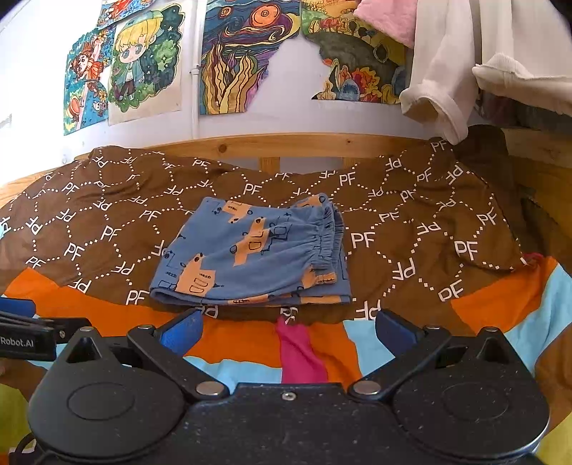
What's the distance to pixel (143, 187) from the camera position?
Answer: roughly 18.0 inches
What distance is there between pixel (211, 184) and pixel (204, 438)?
Answer: roughly 20.9 inches
Find the distance between pixel (459, 328) and the camera.
Answer: roughly 8.6 inches
Can you measure pixel (278, 266) to pixel (147, 323)?
Answer: roughly 6.7 inches
Give me the depth of pixel (147, 323).
Answer: roughly 10.7 inches
